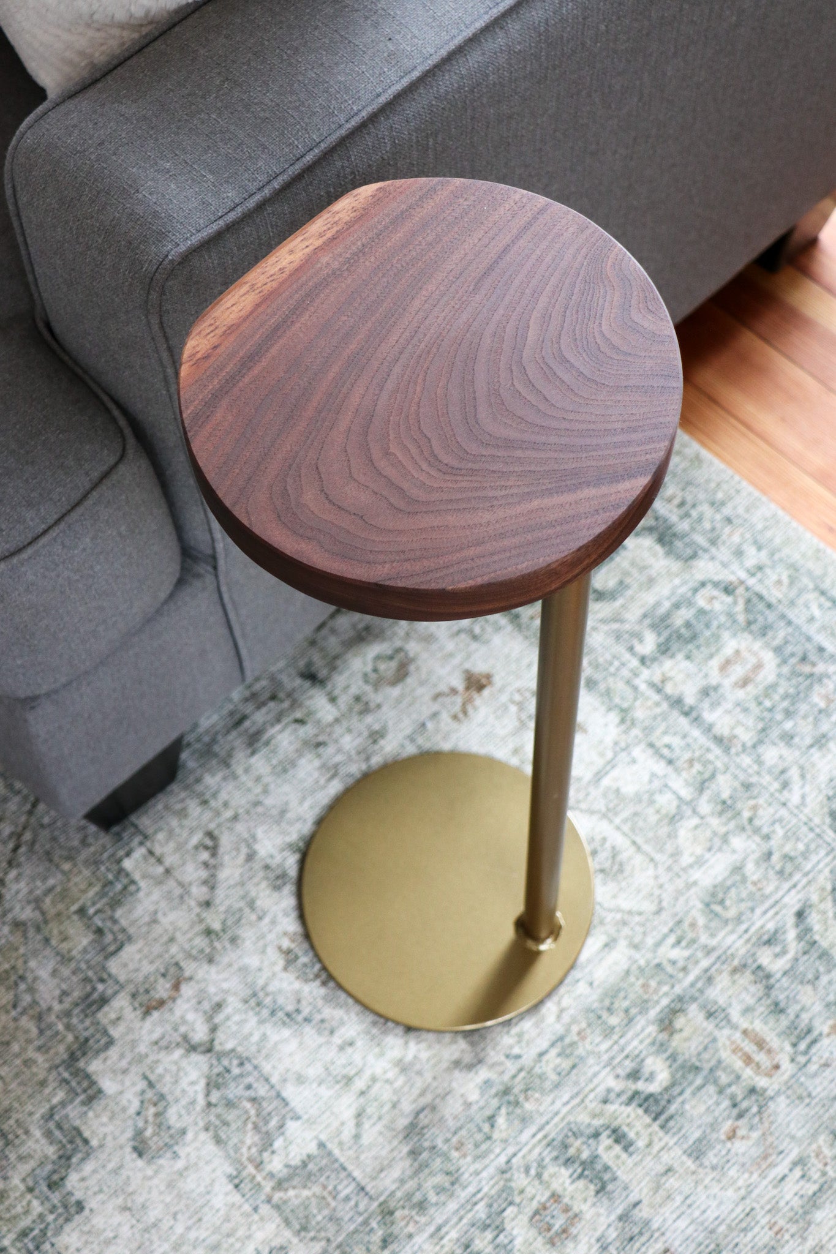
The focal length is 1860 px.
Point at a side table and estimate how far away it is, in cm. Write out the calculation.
Pixel: (444, 504)
Edge pixels: (432, 185), (456, 1025)
Apparent span = √((456 − 432)² + (1025 − 185)²) = 840 px
Real span ≈ 56.3 cm
Depth = focal length × real span / apparent span = 1860 × 56.3 / 840 = 124.7 cm
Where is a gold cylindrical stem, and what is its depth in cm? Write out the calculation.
Pixel: (553, 750)
Edge pixels: (535, 941), (568, 585)
Apparent span = √((568 − 535)² + (941 − 585)²) = 358 px
Real span ≈ 27.6 cm
Depth = focal length × real span / apparent span = 1860 × 27.6 / 358 = 143.4 cm
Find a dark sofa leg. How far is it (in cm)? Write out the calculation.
Pixel: (138, 788)
Edge pixels: (95, 824), (182, 746)
Apparent span = √((182 − 95)² + (824 − 746)²) = 117 px
Real span ≈ 10.9 cm
Depth = focal length × real span / apparent span = 1860 × 10.9 / 117 = 173.3 cm
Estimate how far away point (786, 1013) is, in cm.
163.4
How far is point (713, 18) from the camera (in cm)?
160.0
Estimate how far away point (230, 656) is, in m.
1.693
